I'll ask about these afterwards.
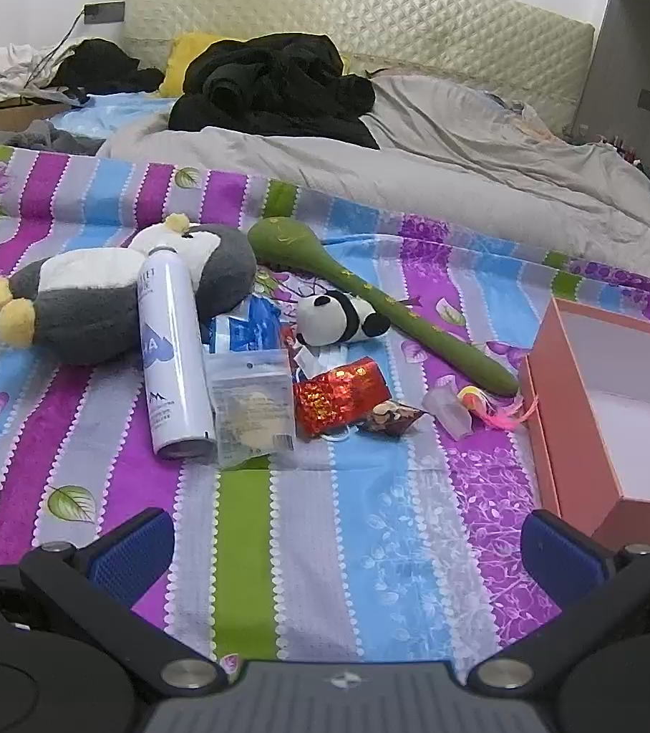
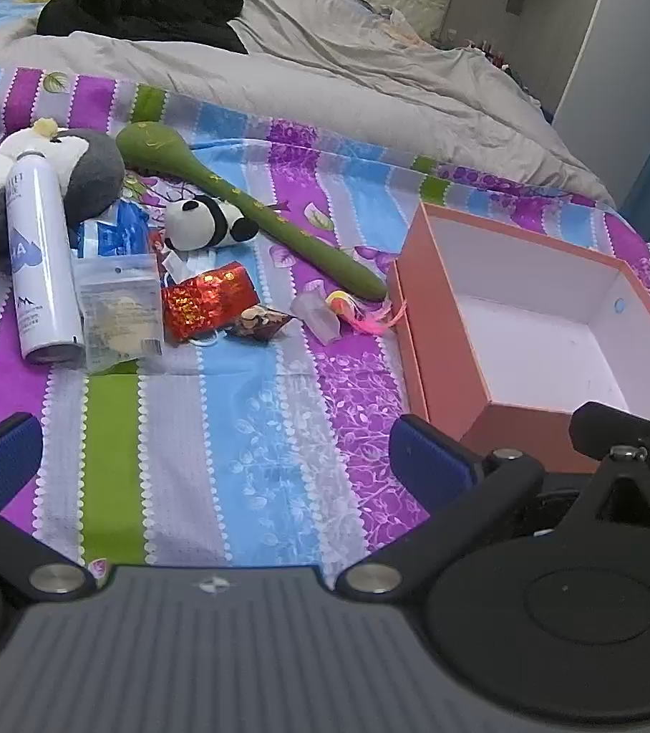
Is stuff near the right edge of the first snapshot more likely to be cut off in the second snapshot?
no
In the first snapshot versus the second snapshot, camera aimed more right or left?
left
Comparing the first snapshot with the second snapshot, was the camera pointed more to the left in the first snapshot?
yes
